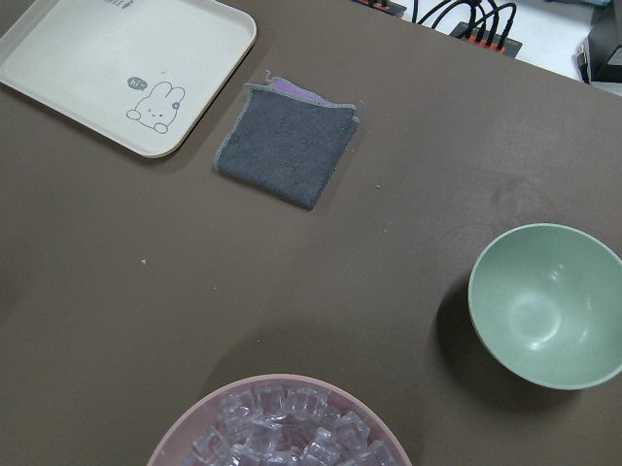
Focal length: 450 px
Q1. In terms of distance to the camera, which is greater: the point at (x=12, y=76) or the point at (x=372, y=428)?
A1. The point at (x=12, y=76).

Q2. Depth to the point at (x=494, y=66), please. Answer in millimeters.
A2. Approx. 510 mm.

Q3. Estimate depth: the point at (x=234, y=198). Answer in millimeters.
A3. Approx. 483 mm.

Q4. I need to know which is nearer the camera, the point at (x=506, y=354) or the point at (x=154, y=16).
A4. The point at (x=506, y=354).

